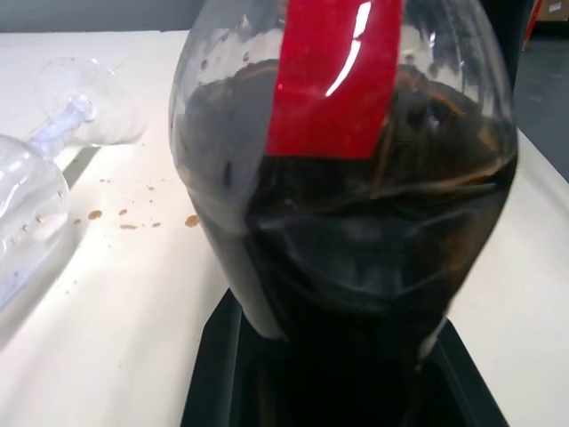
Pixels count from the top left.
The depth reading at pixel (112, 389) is 14.2 cm.
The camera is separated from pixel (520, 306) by 16.3 cm.
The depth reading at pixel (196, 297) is 17.5 cm.
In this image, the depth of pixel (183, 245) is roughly 20.1 cm.
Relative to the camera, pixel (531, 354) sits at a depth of 14.6 cm.
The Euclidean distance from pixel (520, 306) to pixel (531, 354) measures 2.4 cm.
